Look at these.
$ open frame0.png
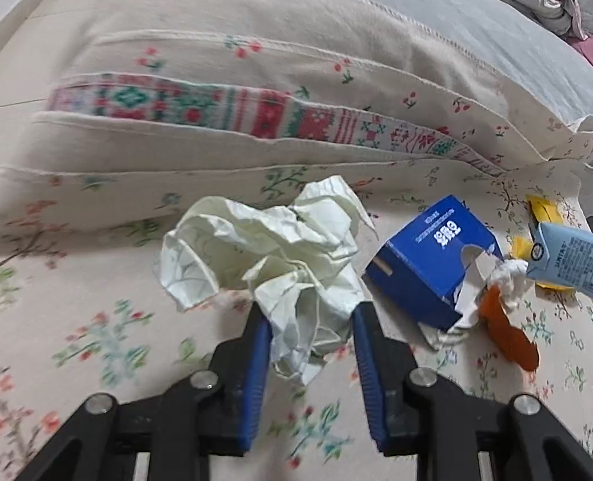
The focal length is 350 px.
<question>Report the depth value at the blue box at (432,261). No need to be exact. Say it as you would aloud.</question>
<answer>Twenty centimetres</answer>
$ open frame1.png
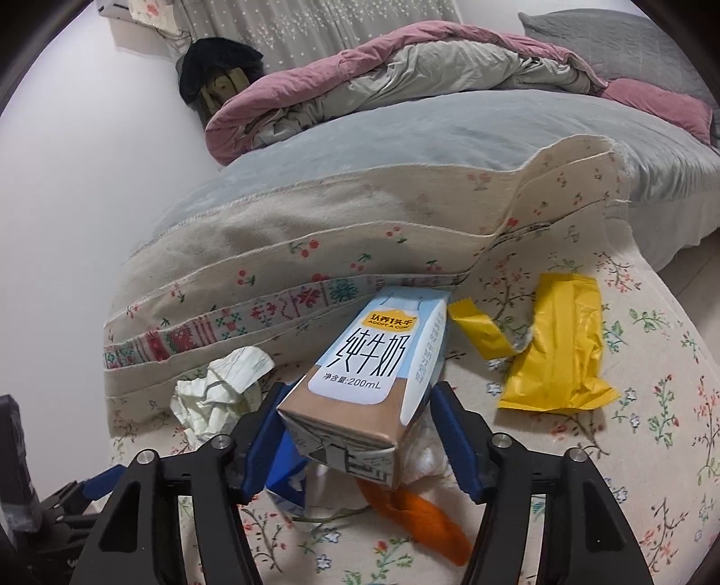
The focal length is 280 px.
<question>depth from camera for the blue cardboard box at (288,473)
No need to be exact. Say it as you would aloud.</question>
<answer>Twelve centimetres</answer>
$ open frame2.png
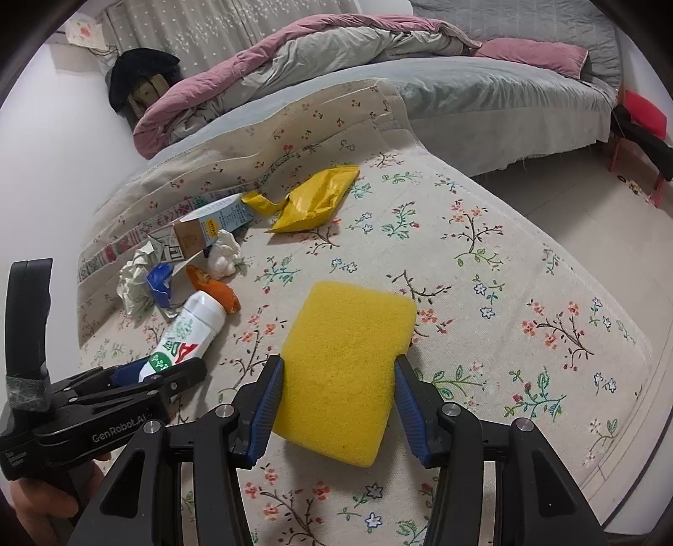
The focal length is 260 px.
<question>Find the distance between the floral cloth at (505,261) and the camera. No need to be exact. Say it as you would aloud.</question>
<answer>Seventeen centimetres</answer>
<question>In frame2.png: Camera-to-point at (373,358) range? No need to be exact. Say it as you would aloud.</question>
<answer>Twelve centimetres</answer>
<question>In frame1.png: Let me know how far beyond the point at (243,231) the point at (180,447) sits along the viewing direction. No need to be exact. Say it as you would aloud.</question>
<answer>Three centimetres</answer>
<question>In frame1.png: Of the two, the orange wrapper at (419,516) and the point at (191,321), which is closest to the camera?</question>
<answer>The orange wrapper at (419,516)</answer>
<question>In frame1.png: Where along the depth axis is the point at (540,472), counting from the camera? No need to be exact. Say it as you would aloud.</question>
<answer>Six centimetres</answer>
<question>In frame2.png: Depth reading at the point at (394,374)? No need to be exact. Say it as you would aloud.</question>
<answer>Eleven centimetres</answer>
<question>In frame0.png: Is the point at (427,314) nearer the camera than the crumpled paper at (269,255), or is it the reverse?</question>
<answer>The crumpled paper at (269,255)</answer>
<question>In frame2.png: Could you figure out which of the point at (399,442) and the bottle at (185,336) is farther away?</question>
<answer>The bottle at (185,336)</answer>
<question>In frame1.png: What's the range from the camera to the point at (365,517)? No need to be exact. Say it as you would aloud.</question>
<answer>Twelve centimetres</answer>
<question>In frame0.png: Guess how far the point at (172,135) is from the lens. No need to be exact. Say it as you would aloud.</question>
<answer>Fifteen centimetres</answer>
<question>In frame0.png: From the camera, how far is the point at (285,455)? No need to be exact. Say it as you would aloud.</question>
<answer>Fifteen centimetres</answer>
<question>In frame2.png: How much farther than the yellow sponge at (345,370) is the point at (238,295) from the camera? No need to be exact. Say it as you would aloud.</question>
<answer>Ten centimetres</answer>
